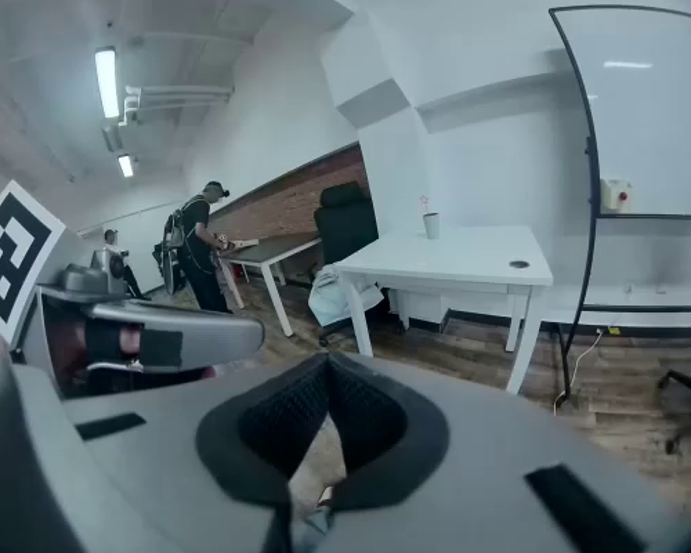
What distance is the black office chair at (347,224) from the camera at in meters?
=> Roughly 1.54 m
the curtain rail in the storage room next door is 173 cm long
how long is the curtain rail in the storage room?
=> the curtain rail is 173 cm long.
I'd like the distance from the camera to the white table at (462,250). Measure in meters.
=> Roughly 0.76 m
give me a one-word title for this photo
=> workspace
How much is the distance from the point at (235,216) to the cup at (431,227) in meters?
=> Roughly 3.32 m
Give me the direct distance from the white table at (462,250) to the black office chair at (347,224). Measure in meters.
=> Roughly 0.94 m
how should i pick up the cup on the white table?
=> gently by its sides, keeping it upright
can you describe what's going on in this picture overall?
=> it's an indoor room with pale walls, a wood-look floor and some desks, seen from just behind a grey gripper. someone in dark clothes with a backpack is standing at a desk in the background, and another person is further back. there's also a whiteboard on the right.
